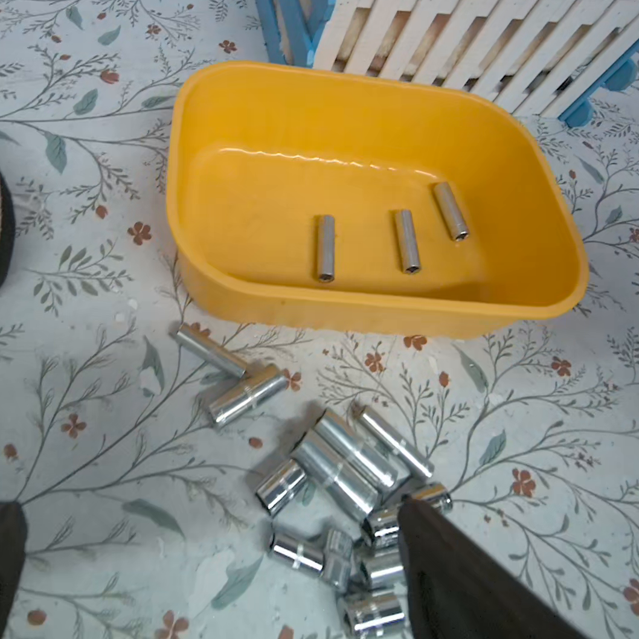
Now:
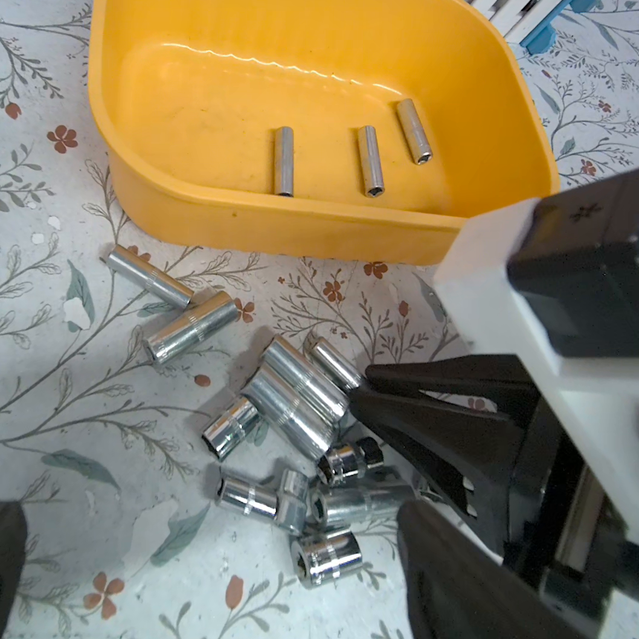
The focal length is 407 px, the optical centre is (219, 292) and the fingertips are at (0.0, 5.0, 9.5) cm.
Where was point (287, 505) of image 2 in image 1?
[333, 563]
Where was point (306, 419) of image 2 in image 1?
[349, 483]
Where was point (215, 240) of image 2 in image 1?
[266, 319]
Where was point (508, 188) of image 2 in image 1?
[540, 267]
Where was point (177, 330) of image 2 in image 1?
[234, 398]
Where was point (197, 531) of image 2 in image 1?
[252, 580]
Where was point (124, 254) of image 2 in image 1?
[189, 331]
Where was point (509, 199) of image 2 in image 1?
[541, 277]
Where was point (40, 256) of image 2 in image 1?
[122, 332]
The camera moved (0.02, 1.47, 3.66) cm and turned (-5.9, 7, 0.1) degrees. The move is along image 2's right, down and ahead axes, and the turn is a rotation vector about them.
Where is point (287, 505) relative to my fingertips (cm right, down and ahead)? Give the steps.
In image 1: (333, 563)
Lens distortion: small, but non-square pixels can throw off triangulation
Estimated depth: about 18.0 cm
Right of the camera: about 3.0 cm
Down from the camera: about 8.9 cm
From the fingertips = (right, down, depth) - fingertips = (3.0, 8.9, 18.0) - (0.0, 5.0, 9.5) = (3.0, 3.9, 8.5) cm
If I closed now, would that point be between the fingertips? no
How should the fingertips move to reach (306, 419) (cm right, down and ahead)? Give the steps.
In image 1: (349, 483)
Lens distortion: small, but non-square pixels can throw off triangulation
Estimated depth: about 18.7 cm
Right of the camera: about 4.0 cm
Down from the camera: about 5.5 cm
From the fingertips = (right, down, depth) - fingertips = (4.0, 5.5, 18.7) - (0.0, 5.0, 9.5) = (4.0, 0.5, 9.2) cm
If I closed now, would that point be between the fingertips? no
